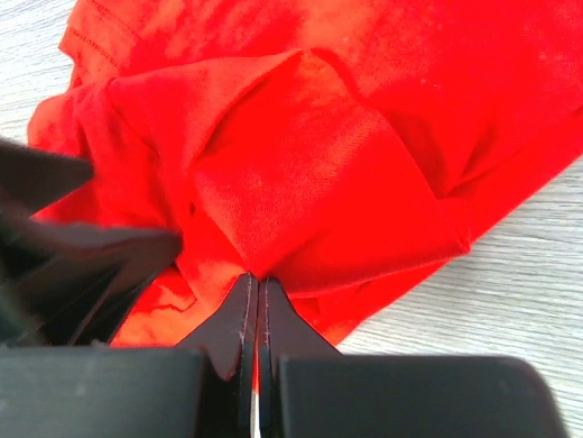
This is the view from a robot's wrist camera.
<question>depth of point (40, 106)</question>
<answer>Somewhere near 247 mm.</answer>
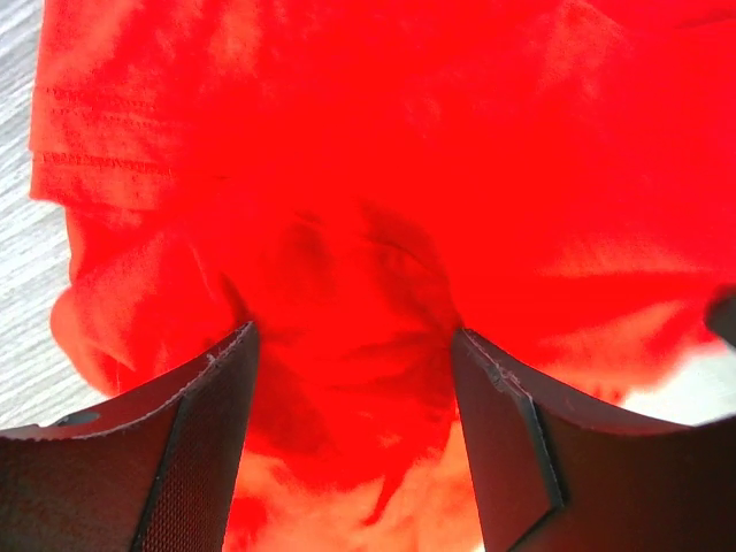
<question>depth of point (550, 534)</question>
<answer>Somewhere near 77 mm.</answer>
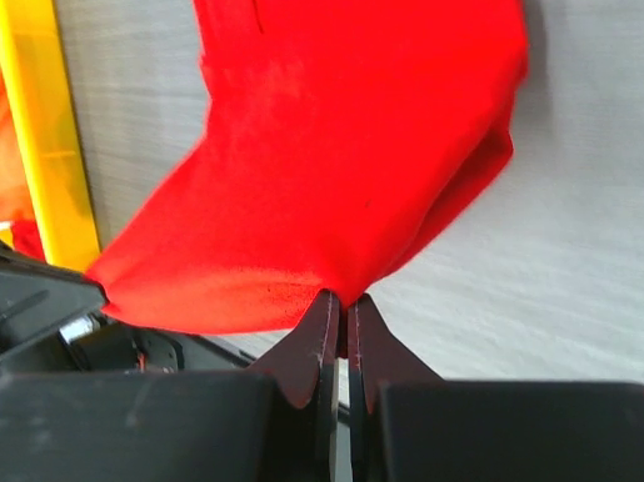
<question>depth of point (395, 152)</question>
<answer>Somewhere near 257 mm.</answer>
